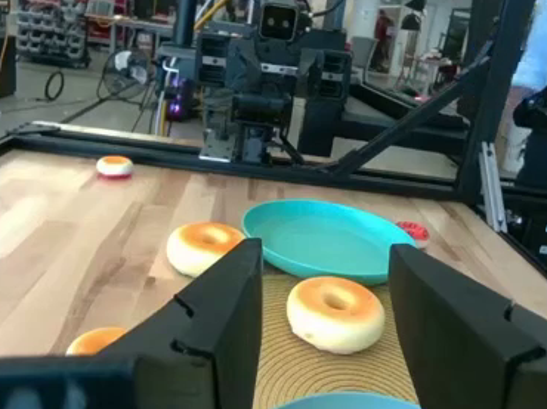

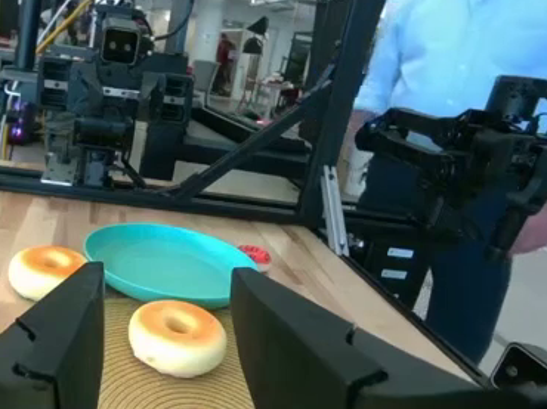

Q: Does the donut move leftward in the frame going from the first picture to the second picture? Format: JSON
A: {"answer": "yes"}
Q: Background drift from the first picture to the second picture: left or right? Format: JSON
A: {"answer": "left"}
